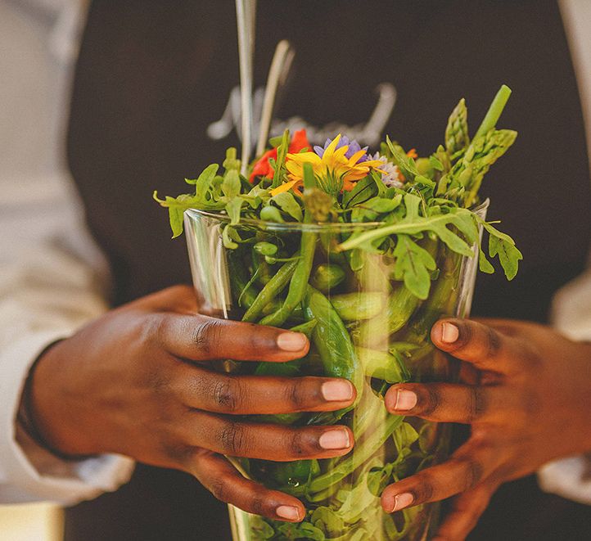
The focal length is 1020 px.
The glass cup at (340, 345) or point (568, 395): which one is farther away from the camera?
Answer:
My answer is point (568, 395).
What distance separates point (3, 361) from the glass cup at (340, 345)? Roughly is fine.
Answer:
Roughly 35 centimetres in a straight line.
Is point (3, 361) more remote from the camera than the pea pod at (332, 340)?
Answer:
Yes
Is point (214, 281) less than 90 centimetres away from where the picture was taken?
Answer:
Yes
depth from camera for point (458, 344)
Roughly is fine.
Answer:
Approximately 54 centimetres.
